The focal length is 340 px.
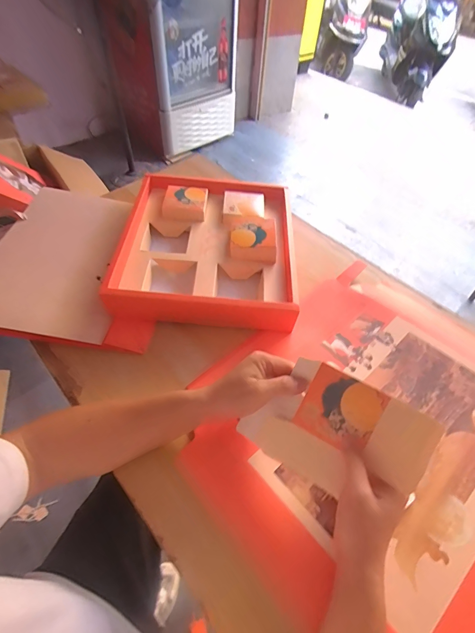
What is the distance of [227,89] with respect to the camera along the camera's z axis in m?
2.383

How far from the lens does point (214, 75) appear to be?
88.21 inches

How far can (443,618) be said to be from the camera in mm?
363

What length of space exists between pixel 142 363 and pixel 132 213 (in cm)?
30.2

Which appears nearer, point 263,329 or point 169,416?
point 169,416

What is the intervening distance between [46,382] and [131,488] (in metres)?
1.110

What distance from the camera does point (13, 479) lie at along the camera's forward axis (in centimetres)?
36.9

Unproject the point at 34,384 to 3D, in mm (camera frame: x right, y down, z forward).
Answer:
(-792, 267, 1341)

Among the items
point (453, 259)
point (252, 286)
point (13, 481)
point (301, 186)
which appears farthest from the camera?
point (301, 186)

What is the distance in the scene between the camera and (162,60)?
1987 millimetres

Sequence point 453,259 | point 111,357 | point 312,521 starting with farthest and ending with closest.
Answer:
point 453,259 → point 111,357 → point 312,521

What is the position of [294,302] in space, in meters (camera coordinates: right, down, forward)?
(0.094, -0.024, 0.568)

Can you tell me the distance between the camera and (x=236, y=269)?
648 millimetres

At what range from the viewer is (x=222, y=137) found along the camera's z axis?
2560 millimetres

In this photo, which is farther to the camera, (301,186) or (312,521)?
(301,186)

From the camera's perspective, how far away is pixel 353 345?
1.926 feet

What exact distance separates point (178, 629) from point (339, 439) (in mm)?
912

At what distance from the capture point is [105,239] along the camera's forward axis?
69.7 cm

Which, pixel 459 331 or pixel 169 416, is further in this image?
pixel 459 331

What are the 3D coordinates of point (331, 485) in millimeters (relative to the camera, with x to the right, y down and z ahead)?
(120, 217, 441)

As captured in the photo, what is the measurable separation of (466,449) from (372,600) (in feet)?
0.819

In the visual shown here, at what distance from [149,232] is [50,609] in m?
0.593

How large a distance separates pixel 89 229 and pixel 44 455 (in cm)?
46.4
